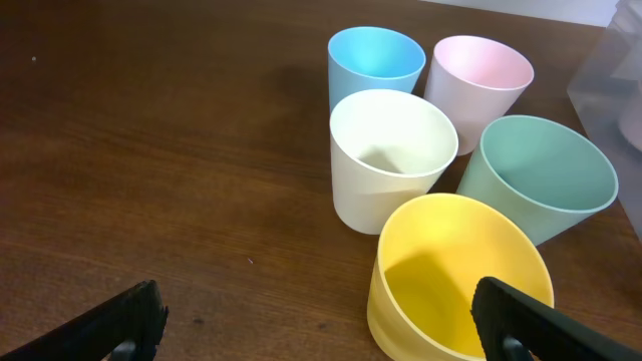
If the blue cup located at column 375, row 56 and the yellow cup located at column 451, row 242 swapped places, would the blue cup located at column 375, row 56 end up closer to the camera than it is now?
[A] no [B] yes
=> [B]
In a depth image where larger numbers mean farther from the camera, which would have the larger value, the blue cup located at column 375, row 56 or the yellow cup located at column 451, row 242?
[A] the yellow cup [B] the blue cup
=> [B]
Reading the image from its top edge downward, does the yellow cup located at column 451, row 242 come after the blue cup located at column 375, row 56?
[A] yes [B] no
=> [A]
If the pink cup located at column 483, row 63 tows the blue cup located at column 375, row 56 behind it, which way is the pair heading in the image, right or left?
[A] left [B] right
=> [B]
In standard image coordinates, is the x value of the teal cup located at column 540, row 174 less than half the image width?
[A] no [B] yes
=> [A]
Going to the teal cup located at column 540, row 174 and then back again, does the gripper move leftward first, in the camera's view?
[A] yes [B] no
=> [B]
